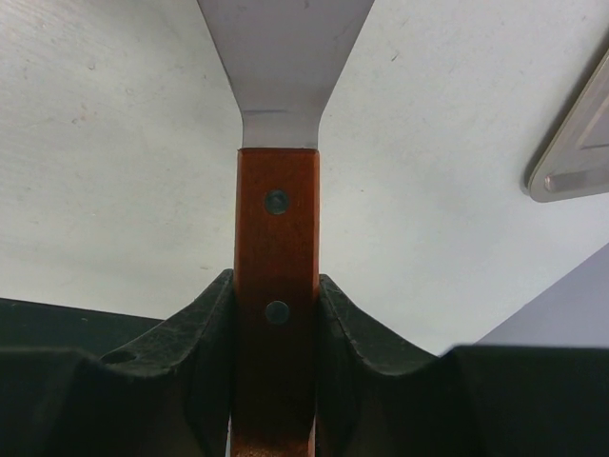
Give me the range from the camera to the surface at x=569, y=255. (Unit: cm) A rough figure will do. Roughly 46 cm from the viewpoint.
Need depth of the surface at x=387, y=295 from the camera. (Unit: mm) 377 mm, roughly.
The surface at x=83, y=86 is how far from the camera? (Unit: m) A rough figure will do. Depth: 0.16 m.
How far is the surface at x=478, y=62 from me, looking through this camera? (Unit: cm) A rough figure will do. Roughly 23 cm from the viewpoint.
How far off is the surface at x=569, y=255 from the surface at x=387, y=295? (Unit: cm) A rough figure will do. approx 23 cm
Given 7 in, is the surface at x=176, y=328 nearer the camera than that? Yep.
